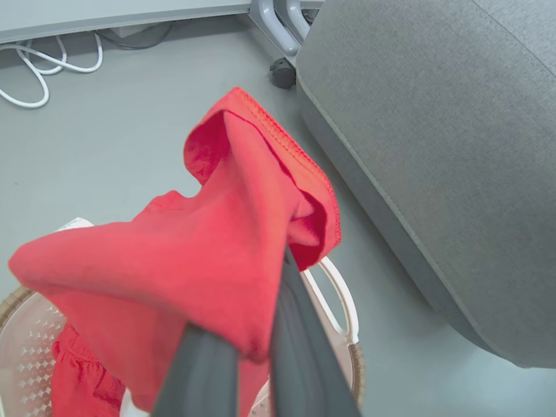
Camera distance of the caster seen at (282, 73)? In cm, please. Depth: 61.6 cm.
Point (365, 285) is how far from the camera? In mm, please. I'd estimate 492 mm.
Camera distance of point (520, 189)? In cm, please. Roughly 28.4 cm.
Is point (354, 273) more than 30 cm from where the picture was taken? yep
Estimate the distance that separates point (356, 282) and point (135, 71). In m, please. Close to 0.572 m.
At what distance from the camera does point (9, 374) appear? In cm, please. I'd estimate 20.7 cm.
